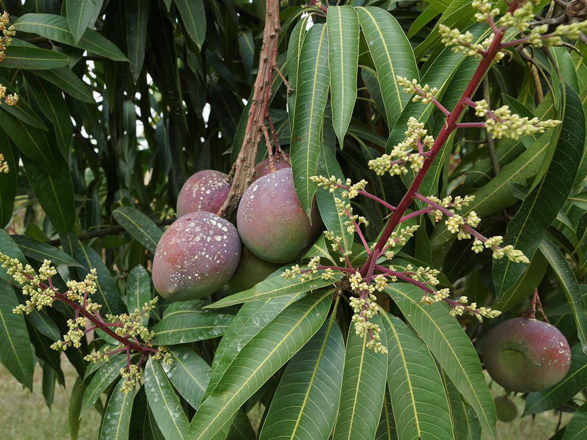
- the mango with white spots located at (194, 257) how wide
a. 138 millimetres b. 45 millimetres c. 79 millimetres d. 26 millimetres
- c. 79 millimetres
- what depth is the mango with white spots located at (194, 257) at
a. 738 millimetres b. 165 millimetres c. 78 millimetres d. 348 millimetres
- a. 738 millimetres
- Estimate the distance between the camera and the green leaf located at (309, 112).
a. 1542 millimetres b. 341 millimetres c. 725 millimetres
- c. 725 millimetres
- length the green leaf located at (309, 112) please
a. 93 millimetres b. 46 millimetres c. 185 millimetres
- c. 185 millimetres
